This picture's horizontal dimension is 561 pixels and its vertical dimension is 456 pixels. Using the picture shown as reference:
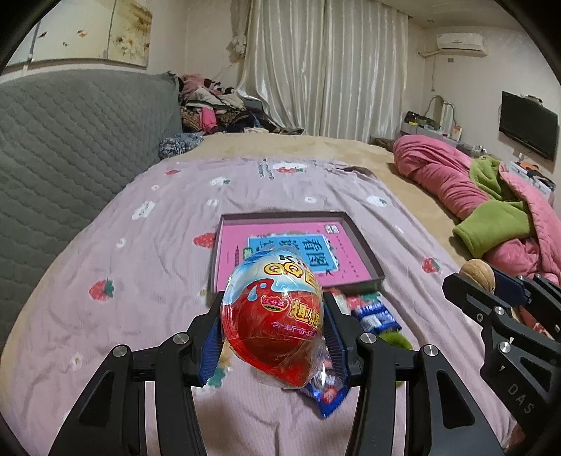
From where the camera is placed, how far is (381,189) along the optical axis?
2.343ft

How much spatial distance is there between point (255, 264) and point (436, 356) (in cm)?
9.2

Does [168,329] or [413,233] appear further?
[413,233]

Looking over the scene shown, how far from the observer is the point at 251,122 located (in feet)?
5.87

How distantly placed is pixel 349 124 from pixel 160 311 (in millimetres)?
2956

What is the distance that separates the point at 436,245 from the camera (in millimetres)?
475

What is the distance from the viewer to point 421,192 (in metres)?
0.78

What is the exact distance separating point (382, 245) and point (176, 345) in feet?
1.59

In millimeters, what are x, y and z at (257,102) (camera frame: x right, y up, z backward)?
(-222, 1558, -2087)

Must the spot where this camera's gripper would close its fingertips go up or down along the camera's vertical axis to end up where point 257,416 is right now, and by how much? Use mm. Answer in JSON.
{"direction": "down", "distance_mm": 170}

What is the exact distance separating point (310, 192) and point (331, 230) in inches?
7.39

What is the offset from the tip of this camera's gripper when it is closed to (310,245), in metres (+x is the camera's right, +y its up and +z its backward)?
(0.072, 0.025, -0.332)

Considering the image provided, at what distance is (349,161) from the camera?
1.03 metres

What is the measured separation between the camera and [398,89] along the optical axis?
216.2 cm

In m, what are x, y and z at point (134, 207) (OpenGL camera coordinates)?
(-0.422, 0.097, -0.541)

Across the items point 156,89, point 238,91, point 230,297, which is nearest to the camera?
point 230,297

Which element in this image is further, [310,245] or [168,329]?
[310,245]

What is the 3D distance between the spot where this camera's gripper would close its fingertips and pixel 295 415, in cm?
18.3

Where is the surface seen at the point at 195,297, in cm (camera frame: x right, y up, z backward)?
(-13.5, -9.5, -33.3)

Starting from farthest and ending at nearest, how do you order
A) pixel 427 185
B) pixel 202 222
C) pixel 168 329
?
pixel 427 185 → pixel 202 222 → pixel 168 329

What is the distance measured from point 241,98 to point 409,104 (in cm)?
241.7

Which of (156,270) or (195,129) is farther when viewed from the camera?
(195,129)

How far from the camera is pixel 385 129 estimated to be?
255.2cm

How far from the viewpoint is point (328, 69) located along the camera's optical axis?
1.97m

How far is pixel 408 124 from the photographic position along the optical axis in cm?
234.1

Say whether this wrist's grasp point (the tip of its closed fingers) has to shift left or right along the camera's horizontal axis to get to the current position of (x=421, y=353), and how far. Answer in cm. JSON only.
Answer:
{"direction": "right", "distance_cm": 5.7}

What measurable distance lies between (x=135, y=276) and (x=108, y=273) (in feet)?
0.23
